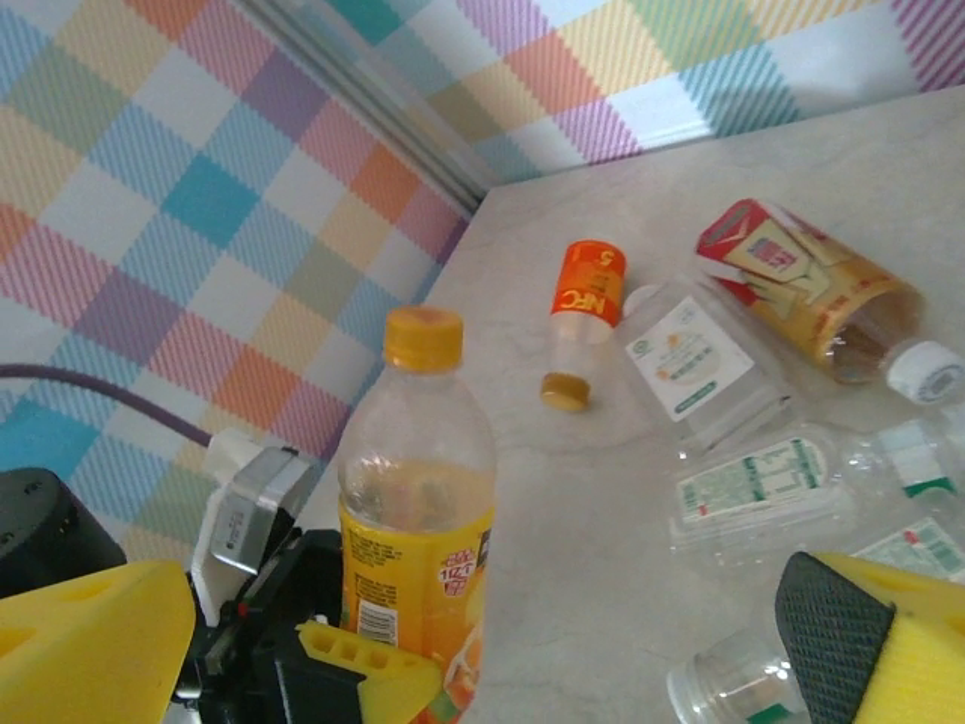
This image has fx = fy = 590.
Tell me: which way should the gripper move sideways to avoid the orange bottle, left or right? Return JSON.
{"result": "left"}
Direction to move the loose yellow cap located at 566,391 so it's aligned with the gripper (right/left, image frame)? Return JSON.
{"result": "left"}
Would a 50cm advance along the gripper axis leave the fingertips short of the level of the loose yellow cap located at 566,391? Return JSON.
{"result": false}
